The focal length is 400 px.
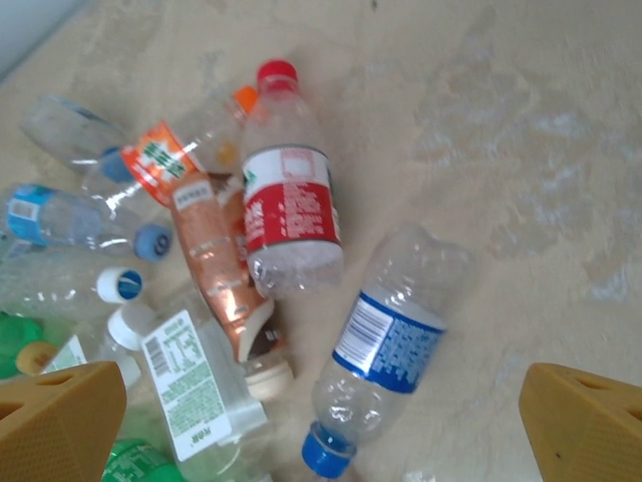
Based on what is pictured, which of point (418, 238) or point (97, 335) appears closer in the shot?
point (418, 238)

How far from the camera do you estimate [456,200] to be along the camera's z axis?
259 millimetres

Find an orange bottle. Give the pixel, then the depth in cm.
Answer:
(211, 256), 27.0 cm

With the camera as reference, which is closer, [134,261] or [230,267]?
[230,267]

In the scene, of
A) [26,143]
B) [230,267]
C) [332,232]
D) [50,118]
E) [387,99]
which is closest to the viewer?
[332,232]

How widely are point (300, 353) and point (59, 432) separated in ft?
0.737

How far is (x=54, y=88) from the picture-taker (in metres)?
0.488

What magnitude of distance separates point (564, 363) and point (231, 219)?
223mm

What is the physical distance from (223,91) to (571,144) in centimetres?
28.4

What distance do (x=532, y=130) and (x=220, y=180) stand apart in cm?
21.1

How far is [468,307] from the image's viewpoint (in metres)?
0.246

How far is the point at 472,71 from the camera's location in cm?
26.8

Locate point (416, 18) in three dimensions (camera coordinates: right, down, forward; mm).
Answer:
(73, -163, 292)

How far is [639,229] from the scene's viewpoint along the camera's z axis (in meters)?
0.215

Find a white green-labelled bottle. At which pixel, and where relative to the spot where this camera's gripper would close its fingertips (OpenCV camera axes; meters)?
[186, 392], offset (-0.095, 0.075, 0.185)

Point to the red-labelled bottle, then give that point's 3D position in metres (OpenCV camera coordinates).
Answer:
(291, 195), at (-0.017, -0.026, 0.242)

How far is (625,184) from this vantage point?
221 millimetres

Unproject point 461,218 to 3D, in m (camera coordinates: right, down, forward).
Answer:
(0.093, -0.013, 0.256)

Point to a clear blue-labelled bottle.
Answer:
(386, 347)

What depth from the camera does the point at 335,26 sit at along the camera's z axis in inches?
12.67

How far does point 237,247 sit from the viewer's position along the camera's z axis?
0.272 meters
